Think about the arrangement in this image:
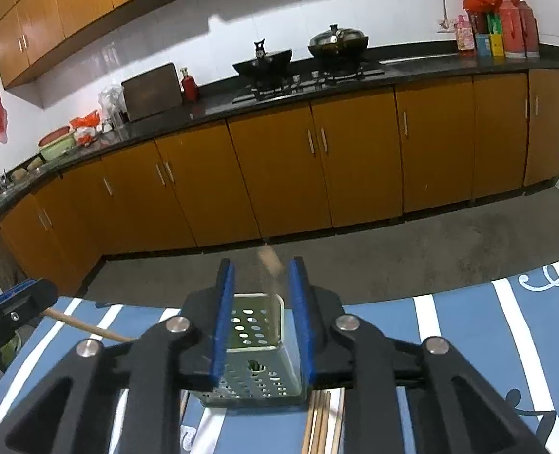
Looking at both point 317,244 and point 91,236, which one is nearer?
point 317,244

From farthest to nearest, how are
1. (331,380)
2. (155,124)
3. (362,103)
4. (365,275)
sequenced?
(155,124) > (365,275) > (362,103) > (331,380)

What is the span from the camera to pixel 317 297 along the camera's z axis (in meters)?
0.097

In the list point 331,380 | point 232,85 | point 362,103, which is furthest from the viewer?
point 232,85

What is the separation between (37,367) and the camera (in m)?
0.373

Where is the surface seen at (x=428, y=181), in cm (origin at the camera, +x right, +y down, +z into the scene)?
(74.1, -20.5, 134.2)

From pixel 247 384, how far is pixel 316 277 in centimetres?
110.5

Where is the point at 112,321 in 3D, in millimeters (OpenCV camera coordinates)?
(-297, 179, 465)

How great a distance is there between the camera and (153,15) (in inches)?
55.46

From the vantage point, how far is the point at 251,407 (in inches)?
12.17

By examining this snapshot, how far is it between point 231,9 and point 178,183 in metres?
1.078

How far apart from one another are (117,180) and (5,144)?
1133 mm

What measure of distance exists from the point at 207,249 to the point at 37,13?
1936 millimetres

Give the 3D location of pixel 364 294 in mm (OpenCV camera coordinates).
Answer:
(354, 288, 1201)

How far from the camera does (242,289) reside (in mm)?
1385

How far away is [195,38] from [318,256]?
4.780ft

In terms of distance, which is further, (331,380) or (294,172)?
(294,172)

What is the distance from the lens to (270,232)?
5.189ft

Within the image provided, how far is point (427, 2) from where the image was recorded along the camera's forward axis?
1251mm

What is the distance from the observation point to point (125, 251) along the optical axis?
1.748 metres

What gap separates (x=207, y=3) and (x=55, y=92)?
1.426m

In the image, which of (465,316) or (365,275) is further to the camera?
(365,275)

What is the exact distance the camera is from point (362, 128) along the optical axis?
1221mm
